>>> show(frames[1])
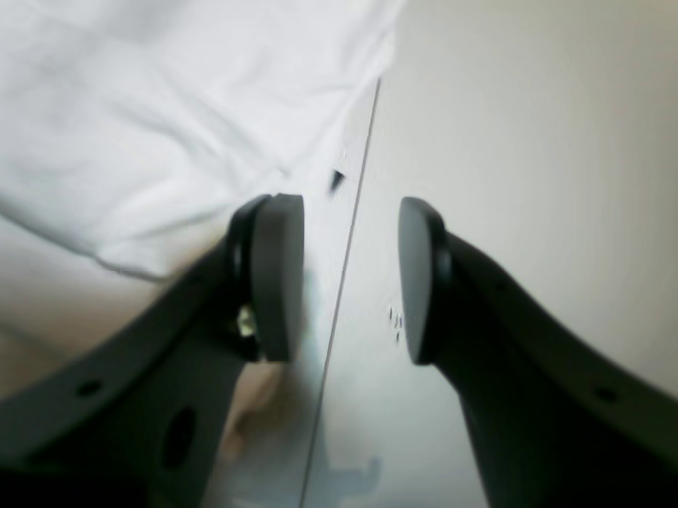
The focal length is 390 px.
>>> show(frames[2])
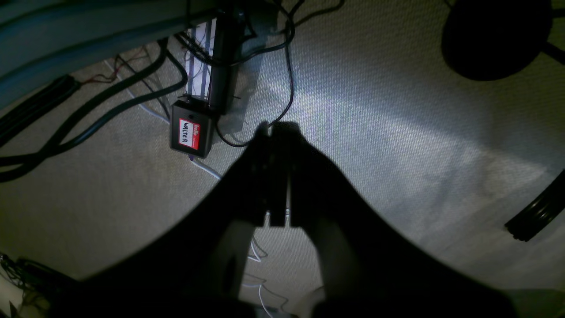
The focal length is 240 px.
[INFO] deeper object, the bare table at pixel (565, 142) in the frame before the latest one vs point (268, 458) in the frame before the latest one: bare table at pixel (565, 142) in the frame before the latest one
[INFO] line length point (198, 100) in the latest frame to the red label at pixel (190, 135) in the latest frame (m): 0.081
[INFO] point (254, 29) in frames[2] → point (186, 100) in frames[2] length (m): 0.208
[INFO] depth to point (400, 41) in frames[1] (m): 0.190
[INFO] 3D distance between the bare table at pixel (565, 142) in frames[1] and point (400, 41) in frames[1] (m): 0.118
